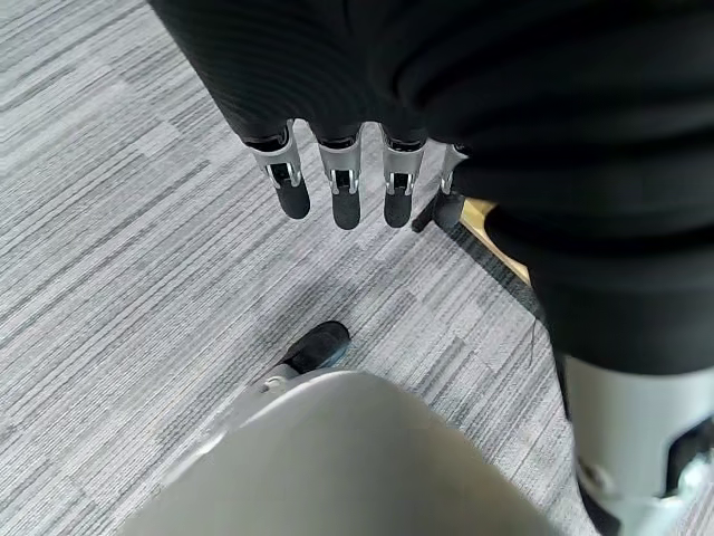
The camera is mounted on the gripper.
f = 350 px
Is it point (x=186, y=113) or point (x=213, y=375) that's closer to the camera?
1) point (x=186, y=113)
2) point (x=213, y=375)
2) point (x=213, y=375)
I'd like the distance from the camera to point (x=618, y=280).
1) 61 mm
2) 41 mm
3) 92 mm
1) 61 mm
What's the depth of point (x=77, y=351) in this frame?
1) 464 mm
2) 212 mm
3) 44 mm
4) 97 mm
1) 464 mm
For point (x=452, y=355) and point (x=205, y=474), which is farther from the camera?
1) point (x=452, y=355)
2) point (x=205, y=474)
1) point (x=452, y=355)
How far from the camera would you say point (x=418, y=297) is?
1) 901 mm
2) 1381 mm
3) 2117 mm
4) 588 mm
4) 588 mm
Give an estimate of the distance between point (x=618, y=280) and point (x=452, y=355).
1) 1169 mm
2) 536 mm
2) 536 mm
